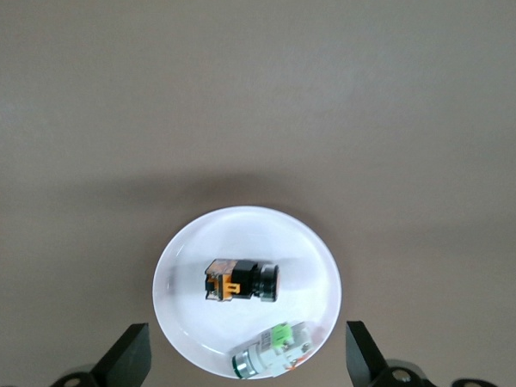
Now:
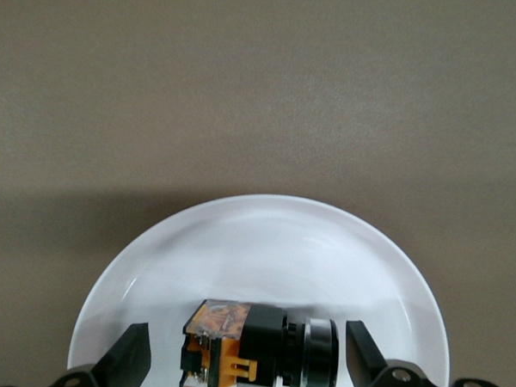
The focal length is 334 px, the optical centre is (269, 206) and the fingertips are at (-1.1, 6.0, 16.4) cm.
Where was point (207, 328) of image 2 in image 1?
[216, 271]
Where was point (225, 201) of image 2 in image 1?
[221, 210]
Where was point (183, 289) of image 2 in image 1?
[204, 254]
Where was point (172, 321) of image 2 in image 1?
[199, 270]
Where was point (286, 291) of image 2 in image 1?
[257, 252]
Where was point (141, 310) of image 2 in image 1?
[184, 265]
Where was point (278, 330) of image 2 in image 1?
[249, 270]
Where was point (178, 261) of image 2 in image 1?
[201, 240]
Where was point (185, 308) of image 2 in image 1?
[205, 263]
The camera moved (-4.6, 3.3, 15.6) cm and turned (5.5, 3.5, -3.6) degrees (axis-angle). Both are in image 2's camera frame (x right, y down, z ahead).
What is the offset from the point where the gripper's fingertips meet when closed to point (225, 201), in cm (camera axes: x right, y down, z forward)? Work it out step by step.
Match in image 1: (221, 210)
Lens distortion: small
With the camera's turn undone = (221, 210) rotated by (-5.5, -3.5, 3.6) degrees = (198, 239)
Disparity in y = 239 − 201 = 38 px
Pixels from centre = 239 − 206 = 33 px
Depth = (focal length × move down − pixels from centre × move ahead) / disparity = (334 × 3.3 − 33 × 15.6) / 38 = (1102.2 − 514.8) / 38 = 587.4 / 38 = 15.5 cm
Right of the camera = (x − centre x) × depth / focal length = (225 − 269) × 15.5 / 334 = -2.0 cm
Down from the camera = (y − centre y) × depth / focal length = (201 − 206) × 15.5 / 334 = -0.2 cm
From the fingertips = (right, down, depth) − fingertips = (-2.0, -0.2, 15.5) − (-1.1, 6.0, 16.4) = (-0.9, -6.2, -0.9) cm
Between the fingers? no
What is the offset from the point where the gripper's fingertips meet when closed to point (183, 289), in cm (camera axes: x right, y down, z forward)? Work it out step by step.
Match in image 1: (204, 254)
Lens distortion: small
With the camera's turn undone = (204, 254) rotated by (-5.5, -3.5, 3.6) degrees = (177, 283)
Disparity in x = 177 − 183 = -6 px, too small to triangulate
Depth ≈ 16.5 cm
Right of the camera = (x − centre x) × depth / focal length = (183 − 269) × 16.5 / 334 = -4.2 cm
Down from the camera = (y − centre y) × depth / focal length = (289 − 206) × 16.5 / 334 = 4.1 cm
From the fingertips = (right, down, depth) − fingertips = (-4.2, 4.1, 16.5) − (-1.1, 6.0, 16.4) = (-3.1, -1.9, 0.1) cm
Between the fingers? no
